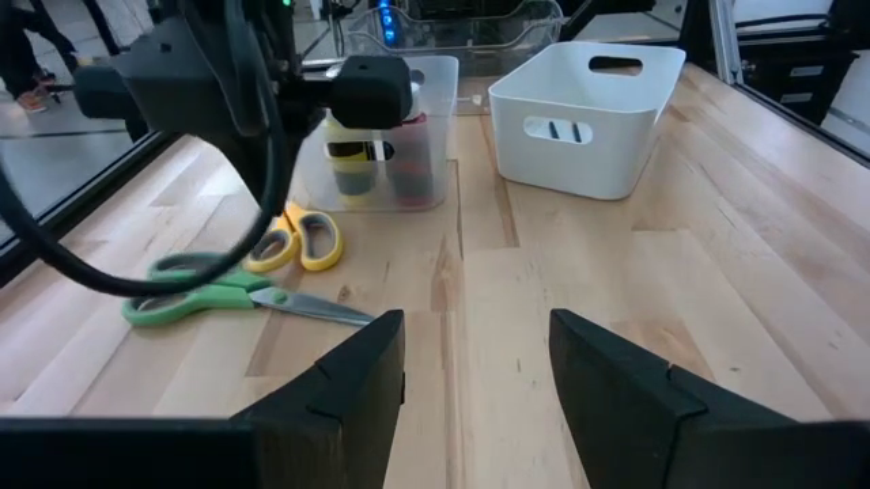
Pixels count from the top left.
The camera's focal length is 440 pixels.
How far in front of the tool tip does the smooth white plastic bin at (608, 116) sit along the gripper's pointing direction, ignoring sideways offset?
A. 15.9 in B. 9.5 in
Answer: B
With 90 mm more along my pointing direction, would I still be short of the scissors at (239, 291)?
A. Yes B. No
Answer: A
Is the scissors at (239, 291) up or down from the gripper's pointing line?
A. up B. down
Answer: B
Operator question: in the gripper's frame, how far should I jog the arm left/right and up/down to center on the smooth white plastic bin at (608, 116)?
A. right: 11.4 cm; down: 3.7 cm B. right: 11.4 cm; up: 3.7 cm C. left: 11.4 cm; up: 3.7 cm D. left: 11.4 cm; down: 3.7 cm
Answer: B
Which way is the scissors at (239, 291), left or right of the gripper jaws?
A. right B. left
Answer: B
